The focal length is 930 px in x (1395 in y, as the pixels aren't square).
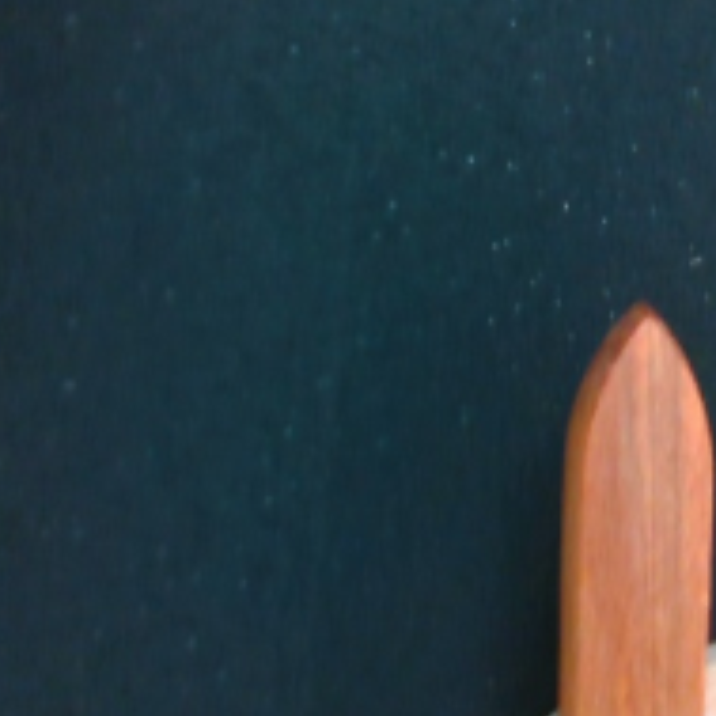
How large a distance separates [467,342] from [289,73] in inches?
1.41

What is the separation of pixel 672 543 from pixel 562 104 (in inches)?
1.78

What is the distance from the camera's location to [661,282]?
13.2 centimetres

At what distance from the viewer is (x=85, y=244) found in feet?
0.43

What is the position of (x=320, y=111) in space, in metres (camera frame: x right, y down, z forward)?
(-0.005, -0.023, 0.131)

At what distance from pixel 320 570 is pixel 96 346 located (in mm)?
37

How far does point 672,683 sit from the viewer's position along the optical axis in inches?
4.37

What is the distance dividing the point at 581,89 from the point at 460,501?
43 millimetres

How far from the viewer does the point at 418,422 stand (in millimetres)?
131

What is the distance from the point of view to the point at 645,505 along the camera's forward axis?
111mm

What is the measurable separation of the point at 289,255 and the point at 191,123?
0.02 metres

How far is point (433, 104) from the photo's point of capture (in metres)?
0.13

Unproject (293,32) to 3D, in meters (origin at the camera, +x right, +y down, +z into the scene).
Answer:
(-0.009, -0.031, 0.132)

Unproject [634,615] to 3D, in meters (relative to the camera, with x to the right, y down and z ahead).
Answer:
(0.033, 0.021, 0.111)

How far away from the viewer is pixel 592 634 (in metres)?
0.11

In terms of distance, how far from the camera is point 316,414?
0.13 metres

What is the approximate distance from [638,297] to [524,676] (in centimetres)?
3.9

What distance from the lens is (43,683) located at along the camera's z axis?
0.424ft
